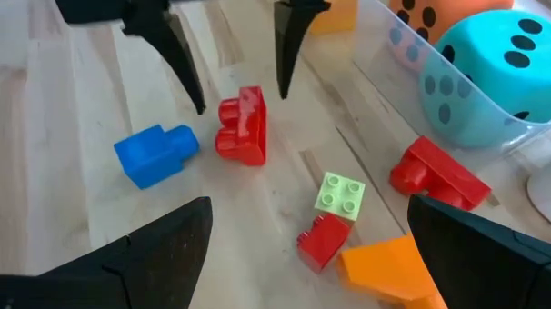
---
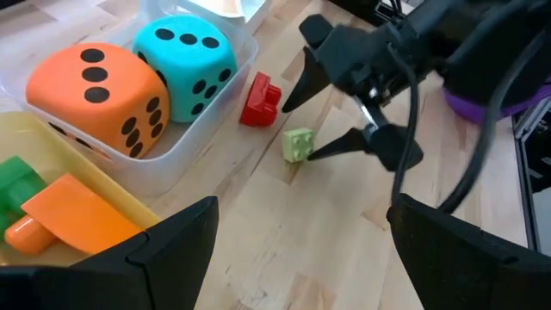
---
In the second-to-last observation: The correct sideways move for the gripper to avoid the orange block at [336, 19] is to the left.
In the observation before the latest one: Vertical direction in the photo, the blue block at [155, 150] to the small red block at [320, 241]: down.
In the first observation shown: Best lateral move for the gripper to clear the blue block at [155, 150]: right.
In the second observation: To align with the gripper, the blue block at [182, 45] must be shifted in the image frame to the right.
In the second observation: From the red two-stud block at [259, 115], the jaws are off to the right as seen in the photo.
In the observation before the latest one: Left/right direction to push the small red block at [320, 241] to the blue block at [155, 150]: left.
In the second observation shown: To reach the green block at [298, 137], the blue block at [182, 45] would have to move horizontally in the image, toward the right.
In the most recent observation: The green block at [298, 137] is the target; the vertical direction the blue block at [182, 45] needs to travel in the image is down.
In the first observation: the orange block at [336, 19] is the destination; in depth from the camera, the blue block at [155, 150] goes farther
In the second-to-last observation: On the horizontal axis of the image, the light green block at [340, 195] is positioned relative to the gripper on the right.
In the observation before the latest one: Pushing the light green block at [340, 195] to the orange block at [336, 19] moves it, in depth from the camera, farther
